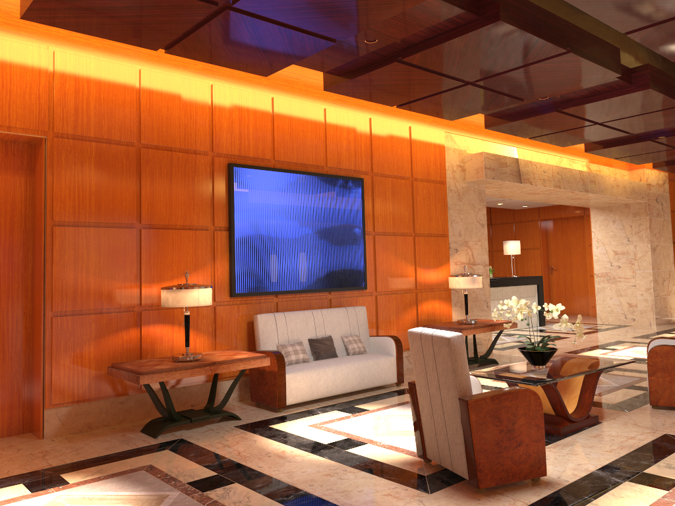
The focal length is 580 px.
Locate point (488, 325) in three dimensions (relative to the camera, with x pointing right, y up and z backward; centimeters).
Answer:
(203, -129, -787)

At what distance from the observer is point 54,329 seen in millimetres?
5114

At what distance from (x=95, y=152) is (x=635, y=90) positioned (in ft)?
19.0

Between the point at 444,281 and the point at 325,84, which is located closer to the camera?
the point at 325,84

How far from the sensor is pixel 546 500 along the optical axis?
11.2 ft

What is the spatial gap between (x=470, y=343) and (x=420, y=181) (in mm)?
2667

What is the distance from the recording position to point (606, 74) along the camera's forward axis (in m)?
5.90

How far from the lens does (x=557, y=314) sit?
15.8ft

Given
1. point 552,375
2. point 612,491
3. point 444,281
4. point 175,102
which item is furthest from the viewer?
point 444,281

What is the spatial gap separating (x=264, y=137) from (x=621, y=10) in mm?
3827

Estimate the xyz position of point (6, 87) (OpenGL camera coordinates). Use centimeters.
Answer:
(-284, 122, -501)

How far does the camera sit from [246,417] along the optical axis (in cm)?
560

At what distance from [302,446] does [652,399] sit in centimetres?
331

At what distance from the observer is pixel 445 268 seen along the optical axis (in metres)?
8.72

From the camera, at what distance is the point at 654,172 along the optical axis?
13433 mm

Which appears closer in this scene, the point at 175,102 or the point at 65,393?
the point at 65,393

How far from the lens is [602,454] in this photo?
4.19m

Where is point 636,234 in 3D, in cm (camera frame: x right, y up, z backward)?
(675, -10, -1319)

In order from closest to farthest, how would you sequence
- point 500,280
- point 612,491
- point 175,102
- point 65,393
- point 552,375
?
point 612,491
point 552,375
point 65,393
point 175,102
point 500,280

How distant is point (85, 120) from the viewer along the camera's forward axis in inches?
213

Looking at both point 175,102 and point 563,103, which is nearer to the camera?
point 175,102

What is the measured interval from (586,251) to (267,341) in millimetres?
11791

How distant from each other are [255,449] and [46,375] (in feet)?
6.55
